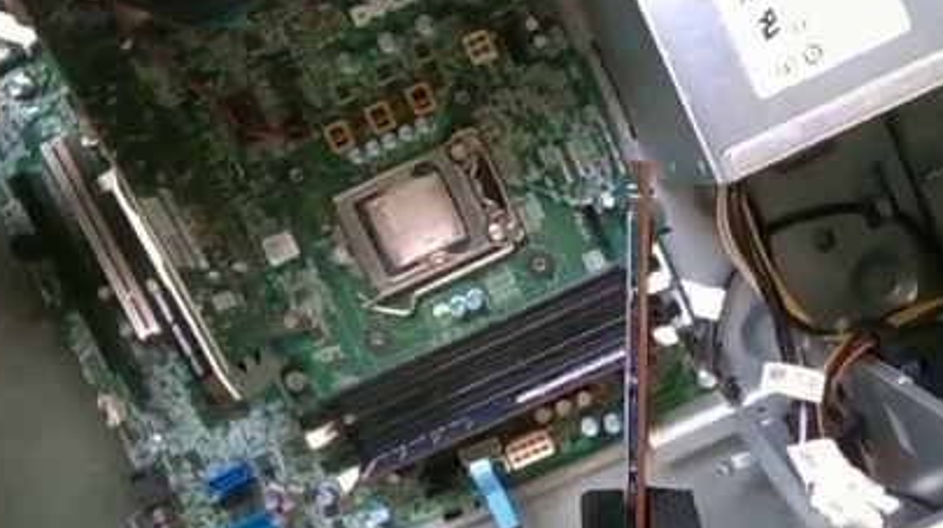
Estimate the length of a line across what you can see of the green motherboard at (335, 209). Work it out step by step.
True span ≈ 24.5 cm
Edge pixels: (64, 331), (598, 93)
Span in the image = √((598 - 64)² + (331 - 93)²) = 585 px
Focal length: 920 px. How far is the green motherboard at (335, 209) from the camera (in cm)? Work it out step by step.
Depth = focal length × true span / span in the image = 920 × 24.5 / 585 = 38.5 cm
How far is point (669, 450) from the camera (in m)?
0.402
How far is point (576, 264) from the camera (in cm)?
38.5
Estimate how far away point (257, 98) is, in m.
0.375
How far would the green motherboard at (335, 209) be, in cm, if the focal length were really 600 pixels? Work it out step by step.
Depth = focal length × true span / span in the image = 600 × 24.5 / 585 = 25.1 cm
